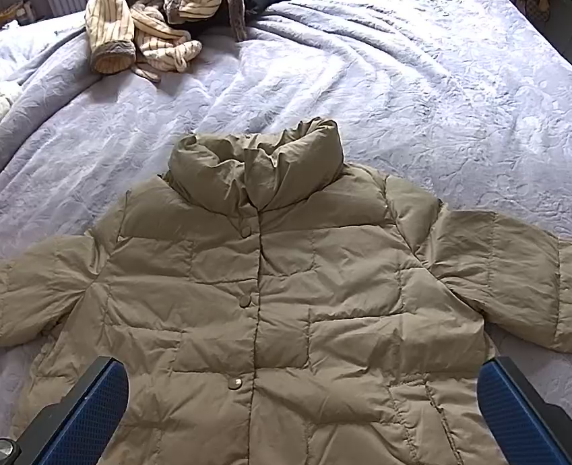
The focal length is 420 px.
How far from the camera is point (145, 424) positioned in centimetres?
36.6

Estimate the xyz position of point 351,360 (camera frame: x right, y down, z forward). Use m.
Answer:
(0.065, 0.129, 0.401)

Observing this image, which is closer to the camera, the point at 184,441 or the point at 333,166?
the point at 184,441

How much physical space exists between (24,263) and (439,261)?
0.58 meters

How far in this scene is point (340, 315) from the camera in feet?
1.44

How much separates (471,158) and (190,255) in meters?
0.44

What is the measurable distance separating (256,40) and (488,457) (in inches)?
35.50

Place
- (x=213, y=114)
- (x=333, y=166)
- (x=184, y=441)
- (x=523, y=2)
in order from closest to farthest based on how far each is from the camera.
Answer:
(x=184, y=441), (x=333, y=166), (x=213, y=114), (x=523, y=2)

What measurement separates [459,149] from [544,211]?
168 mm

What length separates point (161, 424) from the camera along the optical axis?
362 millimetres

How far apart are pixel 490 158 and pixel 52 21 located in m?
1.62

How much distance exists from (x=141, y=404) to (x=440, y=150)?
543 mm

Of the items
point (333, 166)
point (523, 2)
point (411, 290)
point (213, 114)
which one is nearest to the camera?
point (411, 290)

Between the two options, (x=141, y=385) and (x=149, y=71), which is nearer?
(x=141, y=385)

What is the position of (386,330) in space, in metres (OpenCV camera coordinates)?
(0.102, 0.100, 0.407)

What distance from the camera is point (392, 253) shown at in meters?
0.47

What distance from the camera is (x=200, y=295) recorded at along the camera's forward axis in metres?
0.48

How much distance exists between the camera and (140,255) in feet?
1.68

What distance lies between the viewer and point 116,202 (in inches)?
22.11

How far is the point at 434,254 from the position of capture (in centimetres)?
45.4

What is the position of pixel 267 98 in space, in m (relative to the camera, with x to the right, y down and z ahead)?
(-0.036, -0.247, 0.736)

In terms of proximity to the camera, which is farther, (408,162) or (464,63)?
(464,63)

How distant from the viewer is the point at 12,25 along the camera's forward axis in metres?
1.25
